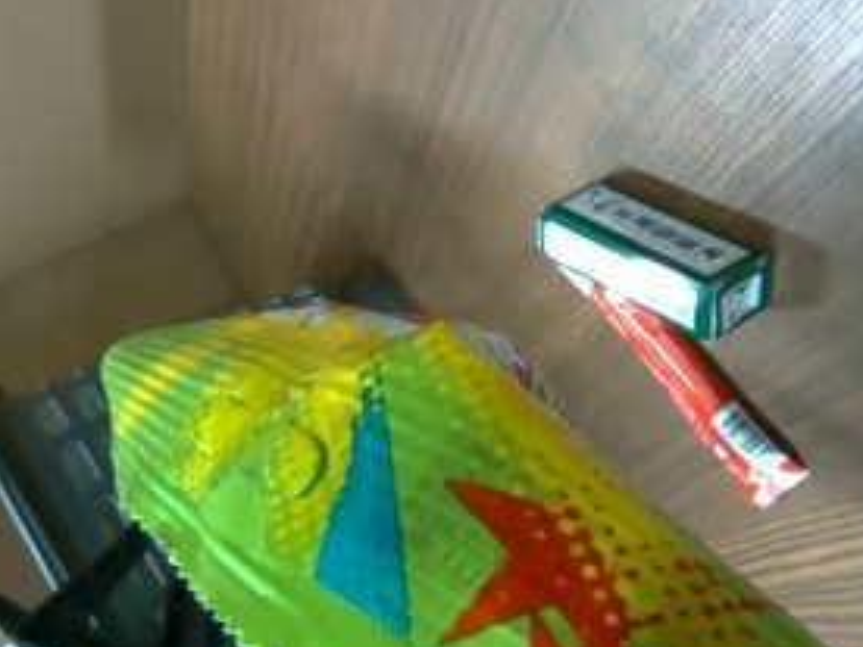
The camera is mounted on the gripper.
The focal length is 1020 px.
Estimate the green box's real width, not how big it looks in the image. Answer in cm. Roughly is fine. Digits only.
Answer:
4
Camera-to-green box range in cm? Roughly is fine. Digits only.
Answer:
39
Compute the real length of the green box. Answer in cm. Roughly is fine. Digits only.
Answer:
10
